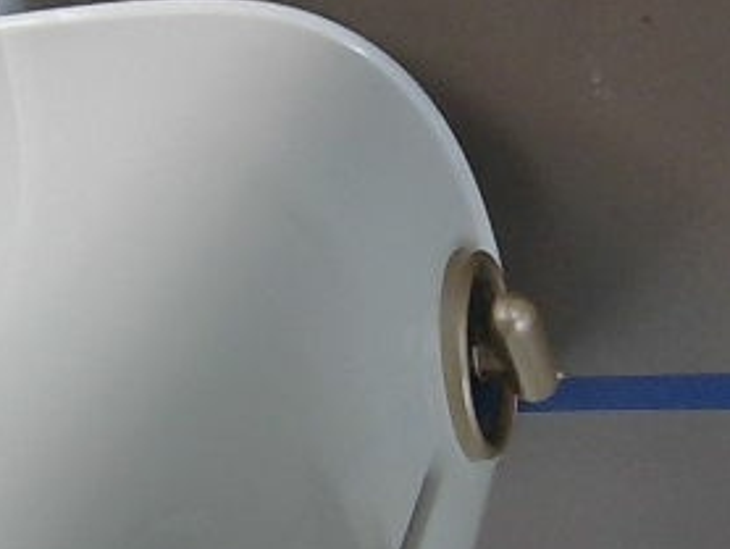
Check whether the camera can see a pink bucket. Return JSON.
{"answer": false}
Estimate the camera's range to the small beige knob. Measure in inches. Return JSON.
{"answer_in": 8.7}
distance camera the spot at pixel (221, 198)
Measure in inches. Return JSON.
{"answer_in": 7.0}
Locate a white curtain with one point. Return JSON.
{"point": null}
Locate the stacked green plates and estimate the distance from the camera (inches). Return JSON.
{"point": null, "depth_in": null}
